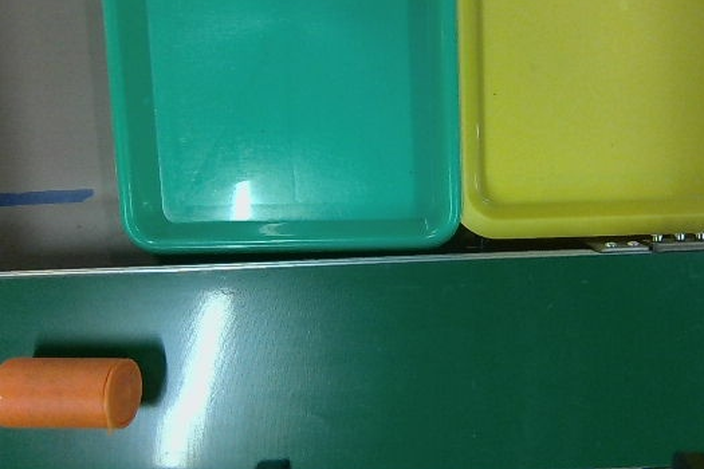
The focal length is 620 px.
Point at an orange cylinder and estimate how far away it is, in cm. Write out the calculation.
Position in the image: (46, 391)
Edge pixels: (71, 358), (71, 428)
Span in the image = 428 - 358 = 70 px
Real span ≈ 4.6 cm
Distance from the camera = focal length · real span / span in the image = 620 · 4.6 / 70 = 40.7 cm
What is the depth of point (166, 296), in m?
0.43
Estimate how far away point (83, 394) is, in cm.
40.4
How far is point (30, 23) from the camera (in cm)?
47.0
